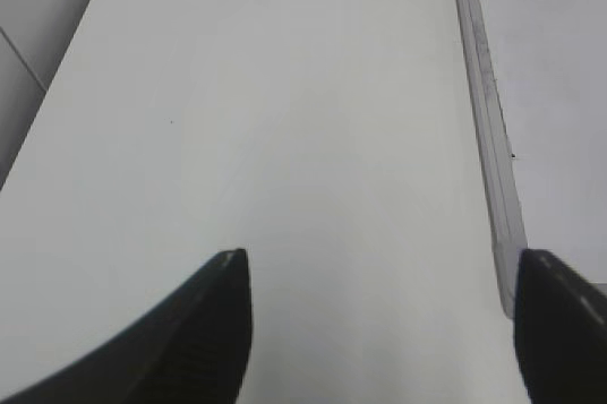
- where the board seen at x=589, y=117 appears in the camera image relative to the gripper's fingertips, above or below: above
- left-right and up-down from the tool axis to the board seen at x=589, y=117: right 6.8 inches, down 2.4 inches
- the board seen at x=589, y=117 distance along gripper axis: 12.5 inches
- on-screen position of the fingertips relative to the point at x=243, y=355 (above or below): above
